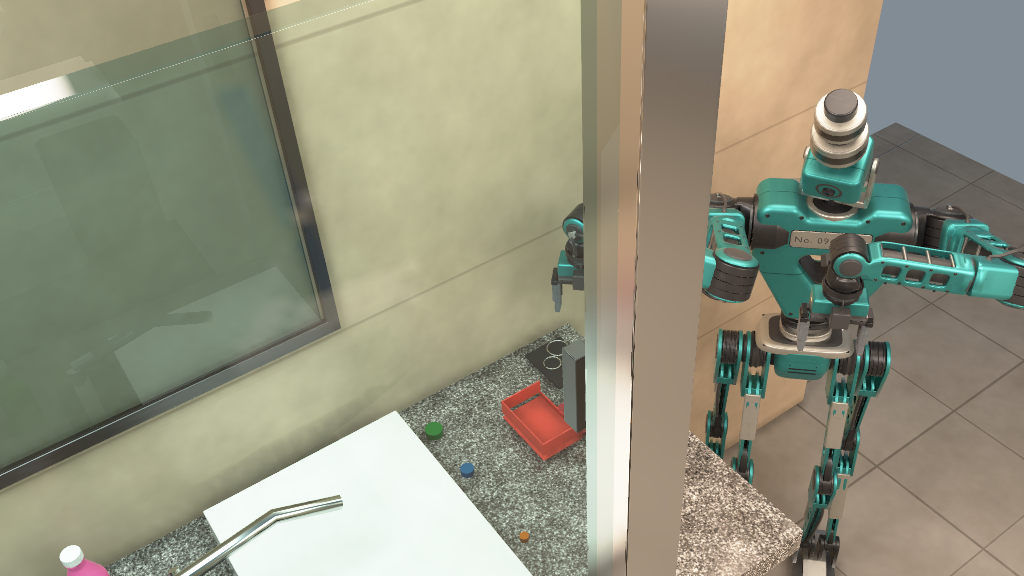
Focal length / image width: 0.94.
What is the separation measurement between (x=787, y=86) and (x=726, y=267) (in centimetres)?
80.2

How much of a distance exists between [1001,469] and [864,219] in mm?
1541

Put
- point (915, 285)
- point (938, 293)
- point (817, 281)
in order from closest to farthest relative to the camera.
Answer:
1. point (915, 285)
2. point (817, 281)
3. point (938, 293)

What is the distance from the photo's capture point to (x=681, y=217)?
100.1 centimetres

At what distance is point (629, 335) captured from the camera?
1.072m

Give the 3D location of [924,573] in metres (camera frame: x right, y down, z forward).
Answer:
(1.169, 0.809, 2.755)

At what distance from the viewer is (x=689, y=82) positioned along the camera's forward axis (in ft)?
2.951

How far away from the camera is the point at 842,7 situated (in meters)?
2.274

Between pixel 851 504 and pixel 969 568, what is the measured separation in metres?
0.357

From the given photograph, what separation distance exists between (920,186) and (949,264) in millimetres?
2744

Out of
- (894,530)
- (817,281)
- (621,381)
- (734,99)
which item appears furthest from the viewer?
(894,530)

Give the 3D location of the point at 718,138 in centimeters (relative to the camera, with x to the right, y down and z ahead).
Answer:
(48.0, -34.8, 226.0)

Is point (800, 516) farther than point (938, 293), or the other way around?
point (938, 293)

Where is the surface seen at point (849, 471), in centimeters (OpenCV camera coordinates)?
(89.3, 48.6, 257.2)

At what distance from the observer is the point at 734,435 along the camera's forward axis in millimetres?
3111

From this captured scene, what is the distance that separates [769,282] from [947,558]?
1290mm

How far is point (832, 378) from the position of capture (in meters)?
2.263

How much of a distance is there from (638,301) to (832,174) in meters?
0.936

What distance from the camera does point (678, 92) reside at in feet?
2.945

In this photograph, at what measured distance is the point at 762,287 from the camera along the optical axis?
8.955ft

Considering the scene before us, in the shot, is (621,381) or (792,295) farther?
(792,295)

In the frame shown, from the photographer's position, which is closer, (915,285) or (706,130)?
(706,130)

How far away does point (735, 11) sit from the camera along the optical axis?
81.33 inches
